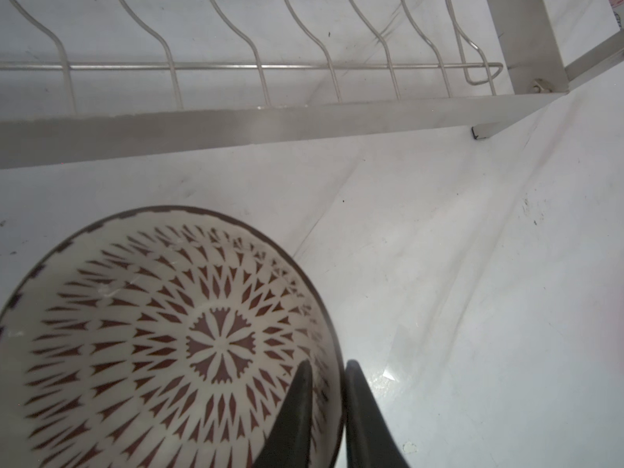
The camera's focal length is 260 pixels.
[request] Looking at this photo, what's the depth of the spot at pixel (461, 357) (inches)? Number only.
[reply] 7.3
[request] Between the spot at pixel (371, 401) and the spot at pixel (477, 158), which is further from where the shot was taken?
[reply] spot at pixel (477, 158)
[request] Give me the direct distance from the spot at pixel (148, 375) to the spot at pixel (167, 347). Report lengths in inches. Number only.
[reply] 0.5
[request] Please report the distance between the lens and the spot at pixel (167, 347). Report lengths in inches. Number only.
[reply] 4.9
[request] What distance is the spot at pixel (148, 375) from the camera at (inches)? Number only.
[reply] 4.7
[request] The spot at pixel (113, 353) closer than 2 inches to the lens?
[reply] No.
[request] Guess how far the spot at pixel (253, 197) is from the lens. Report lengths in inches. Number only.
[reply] 6.4
